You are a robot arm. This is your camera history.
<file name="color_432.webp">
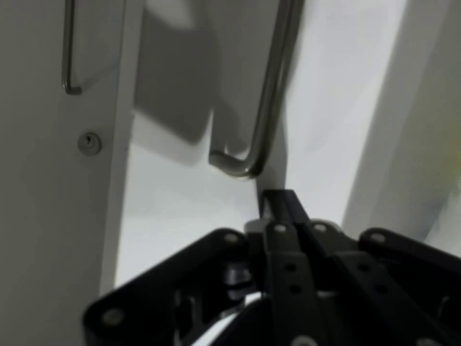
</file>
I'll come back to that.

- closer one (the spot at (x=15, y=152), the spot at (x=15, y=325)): The spot at (x=15, y=152)
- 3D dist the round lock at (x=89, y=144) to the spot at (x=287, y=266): 31.2 cm
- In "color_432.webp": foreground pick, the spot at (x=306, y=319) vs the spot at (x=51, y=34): The spot at (x=306, y=319)
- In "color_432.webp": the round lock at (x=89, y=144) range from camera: 35.9 cm
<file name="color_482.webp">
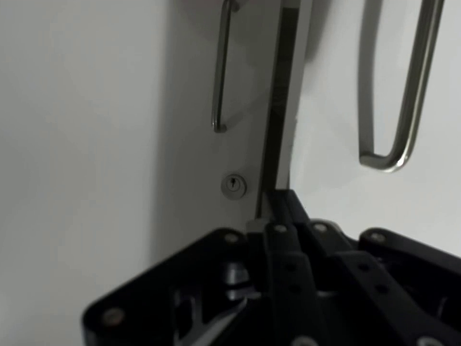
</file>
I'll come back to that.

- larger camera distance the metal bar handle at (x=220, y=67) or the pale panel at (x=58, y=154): The pale panel
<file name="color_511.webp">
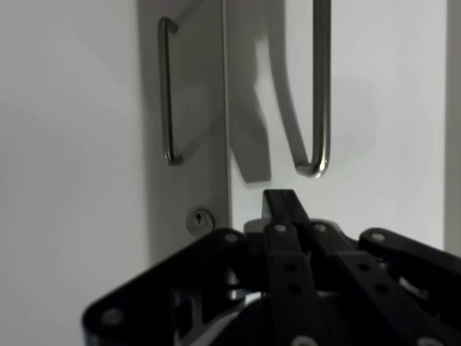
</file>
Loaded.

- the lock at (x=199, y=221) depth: 29.0 cm
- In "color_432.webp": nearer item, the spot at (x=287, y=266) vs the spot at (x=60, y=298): The spot at (x=287, y=266)
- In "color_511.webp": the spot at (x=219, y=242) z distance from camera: 11.6 cm
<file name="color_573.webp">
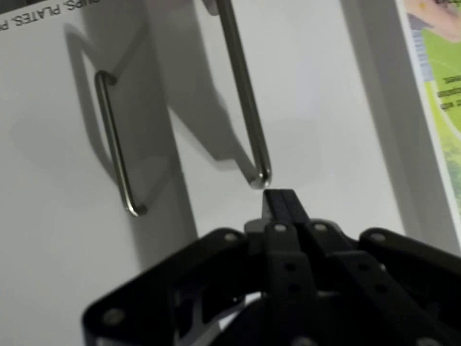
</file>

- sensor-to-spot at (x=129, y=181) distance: 26.8 cm
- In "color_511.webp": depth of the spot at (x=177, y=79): 27.6 cm
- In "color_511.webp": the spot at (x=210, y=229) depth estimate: 28.8 cm
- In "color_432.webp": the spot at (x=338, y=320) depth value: 8.8 cm
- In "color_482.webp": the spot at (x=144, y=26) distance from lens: 31.3 cm
